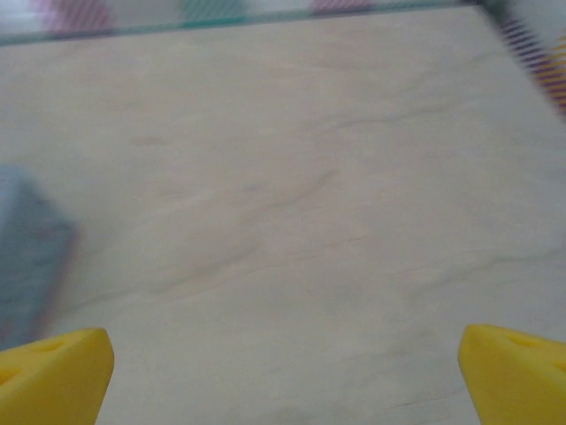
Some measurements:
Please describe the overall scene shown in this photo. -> The photo is a blurry view of a pale beige surface with faint marble-like veining. A grey-blue, box-like object is partly visible at the left edge, and two yellow gripper fingers reach in from the bottom corners. Patterned areas with coloured stripes or patches appear beyond the surface at the top and upper right.
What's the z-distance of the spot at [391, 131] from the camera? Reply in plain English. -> The z-distance from the camera to the spot at [391, 131] is 33.7 cm.
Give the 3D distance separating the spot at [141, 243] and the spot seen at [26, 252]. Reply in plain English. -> Straight-line distance, the spot at [141, 243] to the spot seen at [26, 252]: 7.8 cm.
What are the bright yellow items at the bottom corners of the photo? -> The gripper's fingers
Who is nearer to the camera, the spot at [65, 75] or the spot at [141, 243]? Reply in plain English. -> Of the spot at [65, 75] and the spot at [141, 243], the one in front from the camera's view is the spot at [141, 243].
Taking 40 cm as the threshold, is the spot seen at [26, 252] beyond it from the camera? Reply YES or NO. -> NO.
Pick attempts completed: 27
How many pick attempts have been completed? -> A total of 27 pick attempts have been completed.
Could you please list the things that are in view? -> In view are a beige veined surface, a grey-blue box-like object, two yellow gripper fingers, and colourful patterned areas along the top and upper right.
